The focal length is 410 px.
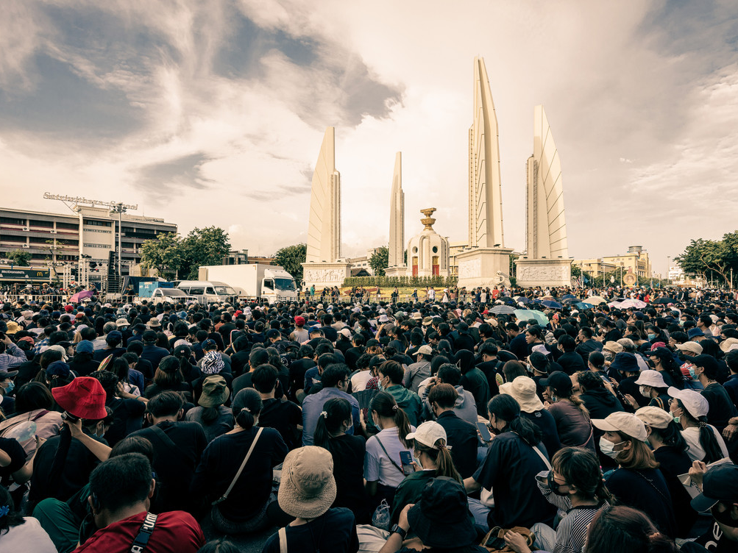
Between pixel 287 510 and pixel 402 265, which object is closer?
pixel 287 510

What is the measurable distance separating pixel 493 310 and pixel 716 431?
10745mm

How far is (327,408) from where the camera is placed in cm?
359

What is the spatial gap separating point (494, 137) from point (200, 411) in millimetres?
43758

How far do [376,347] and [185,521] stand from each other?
473 centimetres

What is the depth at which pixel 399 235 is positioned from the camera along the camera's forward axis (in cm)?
6413

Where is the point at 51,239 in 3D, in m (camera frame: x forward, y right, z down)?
(77.20, -56.34, -6.61)

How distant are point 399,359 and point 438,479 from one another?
4.50 m

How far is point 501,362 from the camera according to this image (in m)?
6.75

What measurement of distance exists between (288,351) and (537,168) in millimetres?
44279

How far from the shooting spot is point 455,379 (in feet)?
15.6

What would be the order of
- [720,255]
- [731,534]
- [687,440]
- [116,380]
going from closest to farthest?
[731,534]
[687,440]
[116,380]
[720,255]

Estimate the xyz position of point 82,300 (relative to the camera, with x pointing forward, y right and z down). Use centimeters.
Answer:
(2129, -1408, 118)

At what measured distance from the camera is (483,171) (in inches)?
1660

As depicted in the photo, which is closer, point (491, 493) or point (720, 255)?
point (491, 493)

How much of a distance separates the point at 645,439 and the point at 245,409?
302 centimetres

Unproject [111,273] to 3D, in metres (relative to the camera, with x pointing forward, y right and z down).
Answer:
(41.56, -24.76, -0.31)

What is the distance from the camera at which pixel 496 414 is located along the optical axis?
3420 mm

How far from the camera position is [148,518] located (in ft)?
7.08

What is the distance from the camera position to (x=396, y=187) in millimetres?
64598

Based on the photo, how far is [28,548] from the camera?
2.23 meters

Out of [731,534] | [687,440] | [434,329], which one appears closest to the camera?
[731,534]

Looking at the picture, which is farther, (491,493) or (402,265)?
(402,265)
